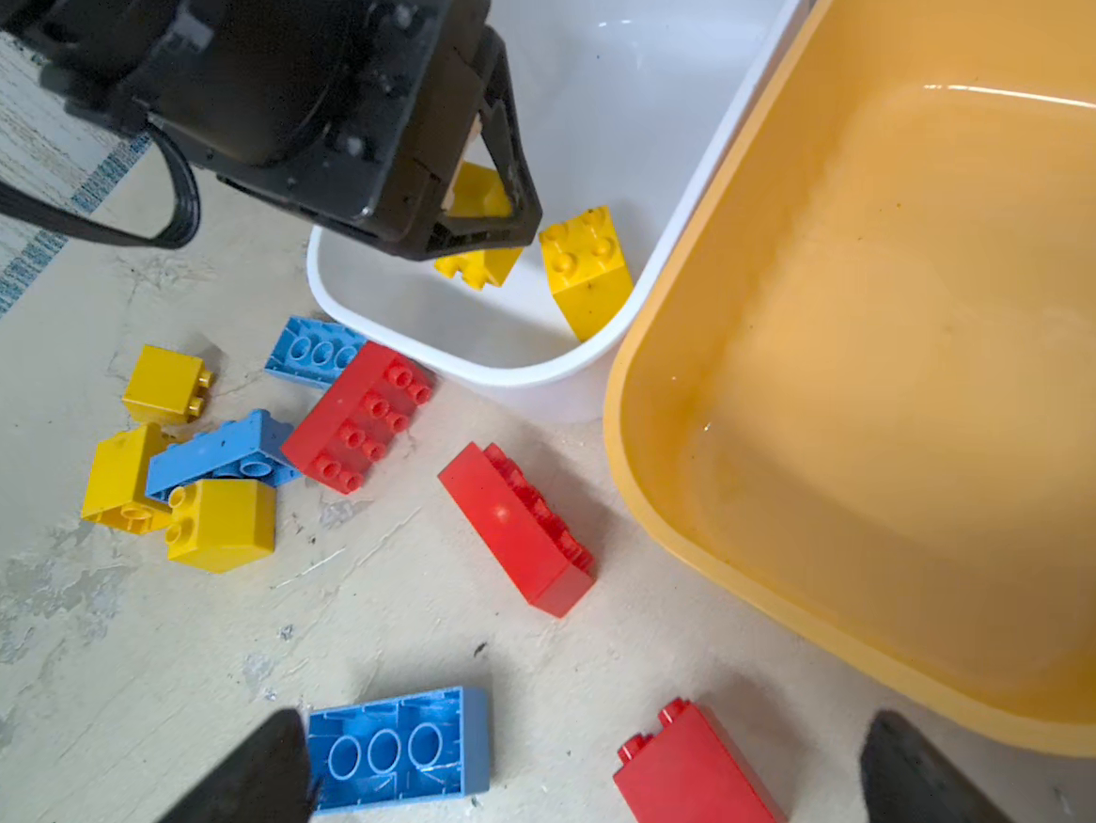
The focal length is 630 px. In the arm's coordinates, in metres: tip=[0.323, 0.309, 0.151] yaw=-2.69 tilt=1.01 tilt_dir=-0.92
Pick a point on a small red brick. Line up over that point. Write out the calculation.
Small red brick: pixel (698, 805)
Spot straight below the gripper: (699, 778)
Offset right in the image ~ -0.001 m
Offset up in the image ~ -0.006 m
Image right, in the arm's axes = (cos(yaw), sin(yaw)) = (cos(-2.69), sin(-2.69)) = (-0.900, -0.436)
Image up, in the arm's axes = (-sin(yaw), cos(yaw)) = (0.436, -0.900)
Move = offset right * image right + offset up * image up = -0.001 * (-0.900, -0.436) + (-0.006) * (0.436, -0.900) = (-0.002, 0.006) m
Target = tip + move = (0.323, 0.309) + (-0.002, 0.006) = (0.321, 0.315) m
Distance to move = sqrt((-0.002)**2 + 0.006**2) = 0.006 m
Lined up before moving (within 0.02 m)? 0.006 < 0.02, so yes
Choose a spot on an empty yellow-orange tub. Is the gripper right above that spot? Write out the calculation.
Empty yellow-orange tub: pixel (1060, 333)
Spot straight below the gripper: (699, 778)
Offset right in the image ~ 0.137 m
Offset up in the image ~ 0.130 m
Image right, in the arm's axes = (cos(yaw), sin(yaw)) = (cos(-2.69), sin(-2.69)) = (-0.900, -0.436)
Image up, in the arm's axes = (-sin(yaw), cos(yaw)) = (0.436, -0.900)
Move = offset right * image right + offset up * image up = 0.137 * (-0.900, -0.436) + 0.130 * (0.436, -0.900) = (-0.067, -0.177) m
Target = tip + move = (0.323, 0.309) + (-0.067, -0.177) = (0.256, 0.132) m
Distance to move = sqrt((-0.067)**2 + (-0.177)**2) = 0.189 m
Lined up (within 0.02 m)? 0.189 >= 0.02, so no
